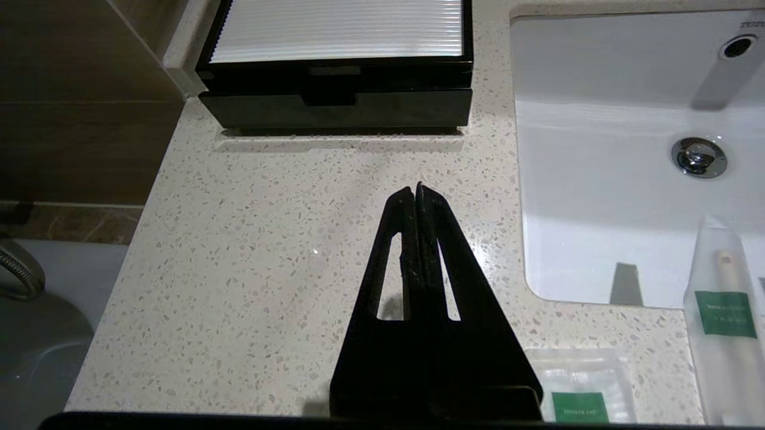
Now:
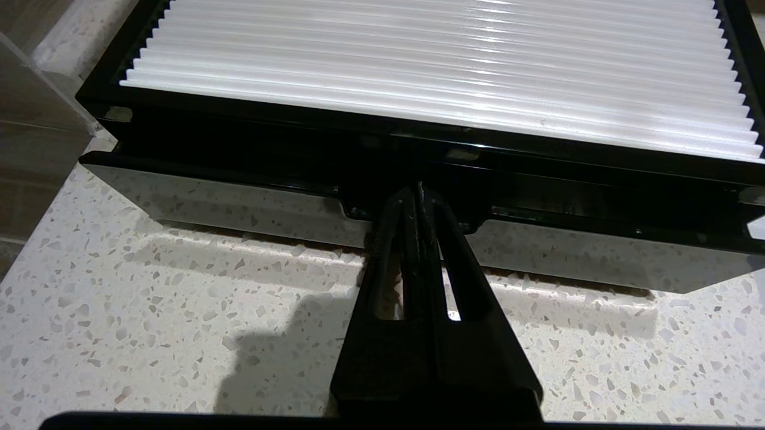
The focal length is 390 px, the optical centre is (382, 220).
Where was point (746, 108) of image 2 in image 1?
[459, 37]
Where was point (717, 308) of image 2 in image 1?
[493, 135]
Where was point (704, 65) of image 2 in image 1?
[446, 21]
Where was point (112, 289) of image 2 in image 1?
[209, 164]
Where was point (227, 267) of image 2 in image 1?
[260, 148]
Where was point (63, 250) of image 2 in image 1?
[183, 152]
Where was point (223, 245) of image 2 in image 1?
[257, 140]
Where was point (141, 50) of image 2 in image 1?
[215, 47]
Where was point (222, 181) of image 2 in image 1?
[255, 96]
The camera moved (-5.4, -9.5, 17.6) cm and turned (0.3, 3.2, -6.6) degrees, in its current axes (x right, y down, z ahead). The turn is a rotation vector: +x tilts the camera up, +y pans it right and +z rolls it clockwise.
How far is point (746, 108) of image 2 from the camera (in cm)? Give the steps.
In image 1: (459, 37)
Lens distortion: small
With the camera's turn undone = (459, 37) rotated by (-0.3, -3.2, 6.6) degrees = (457, 50)
Parallax in x = 457 - 746 = -289 px
Pixels from centre = 457 - 382 = 75 px
Depth = (focal length × move right - pixels from centre × move ahead) / parallax = (390 × (-5.4) - 75 × 17.6) / (-289) = (-2106 - 1320) / (-289) = -3426 / (-289) = 11.9 cm
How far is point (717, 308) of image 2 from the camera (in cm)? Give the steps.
In image 1: (493, 135)
Lens distortion: small
With the camera's turn undone = (493, 135) rotated by (-0.3, -3.2, 6.6) degrees = (478, 150)
Parallax in x = 478 - 717 = -239 px
Pixels from centre = 478 - 382 = 96 px
Depth = (focal length × move right - pixels from centre × move ahead) / parallax = (390 × (-5.4) - 96 × 17.6) / (-239) = (-2106 - 1689.6) / (-239) = -3795.6 / (-239) = 15.9 cm
